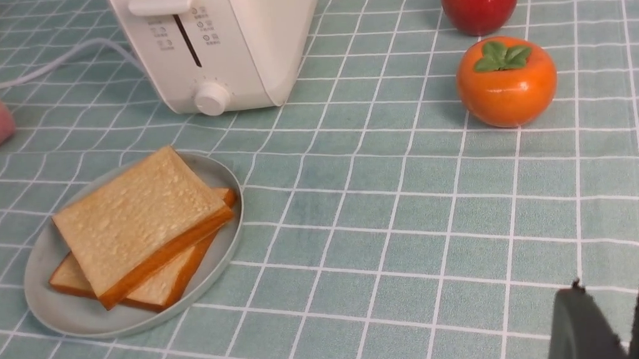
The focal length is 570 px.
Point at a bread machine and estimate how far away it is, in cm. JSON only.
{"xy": [214, 12], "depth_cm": 47.8}
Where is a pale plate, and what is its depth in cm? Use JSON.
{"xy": [72, 315], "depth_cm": 44.3}
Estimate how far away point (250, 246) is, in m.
0.469
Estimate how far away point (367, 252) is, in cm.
44.3
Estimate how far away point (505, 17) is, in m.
0.582
